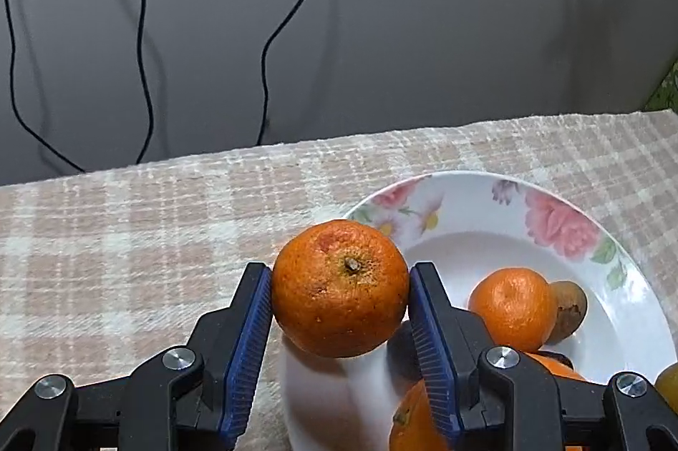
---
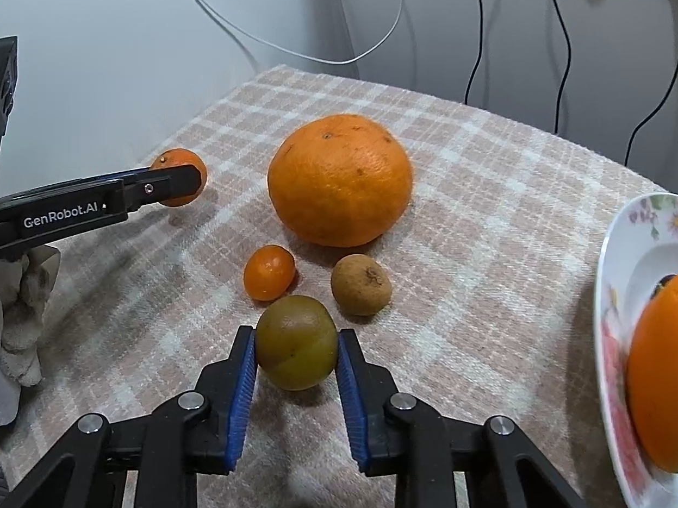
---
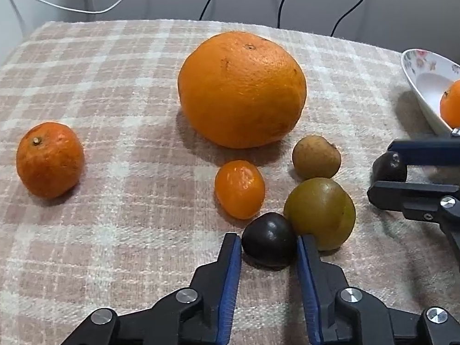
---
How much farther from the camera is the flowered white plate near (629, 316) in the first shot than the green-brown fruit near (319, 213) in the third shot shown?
5.0cm.

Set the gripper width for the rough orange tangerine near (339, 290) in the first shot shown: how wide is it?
3.6cm.

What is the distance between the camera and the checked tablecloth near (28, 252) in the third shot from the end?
15.7cm.

